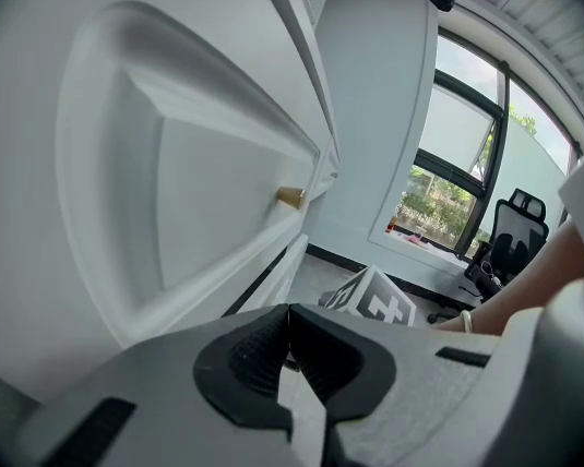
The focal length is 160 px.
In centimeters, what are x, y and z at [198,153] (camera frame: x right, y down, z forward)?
(-3.6, -3.0, 5.3)

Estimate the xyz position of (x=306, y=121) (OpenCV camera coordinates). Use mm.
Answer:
(15, -108, 140)

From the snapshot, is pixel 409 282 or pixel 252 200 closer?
pixel 252 200

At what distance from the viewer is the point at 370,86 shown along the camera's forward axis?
0.833m

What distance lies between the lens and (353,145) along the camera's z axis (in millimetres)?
1009

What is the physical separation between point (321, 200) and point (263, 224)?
79.6 cm

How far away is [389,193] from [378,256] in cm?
48.7

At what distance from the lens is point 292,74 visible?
0.264 feet

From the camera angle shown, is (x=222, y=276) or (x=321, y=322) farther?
(x=222, y=276)

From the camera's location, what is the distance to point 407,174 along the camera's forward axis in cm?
97.5

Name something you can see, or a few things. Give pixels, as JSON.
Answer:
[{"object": "bright window", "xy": [461, 163]}]

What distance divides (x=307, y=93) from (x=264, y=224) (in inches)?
4.89

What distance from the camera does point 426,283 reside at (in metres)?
1.140

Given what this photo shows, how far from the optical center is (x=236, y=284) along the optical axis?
13.3 cm

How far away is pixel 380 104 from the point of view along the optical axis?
0.863m

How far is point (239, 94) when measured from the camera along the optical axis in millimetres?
60

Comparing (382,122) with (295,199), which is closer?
(295,199)

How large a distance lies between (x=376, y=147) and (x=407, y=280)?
105.9 centimetres
